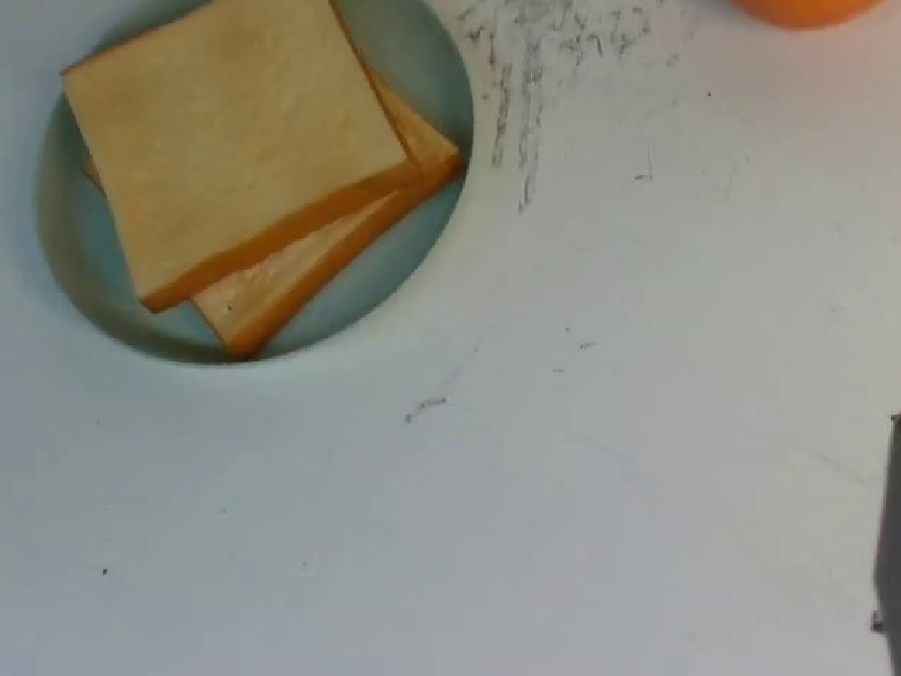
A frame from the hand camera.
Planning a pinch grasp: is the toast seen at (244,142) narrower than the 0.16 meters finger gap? Yes
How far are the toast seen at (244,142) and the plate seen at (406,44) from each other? About 0.084 meters
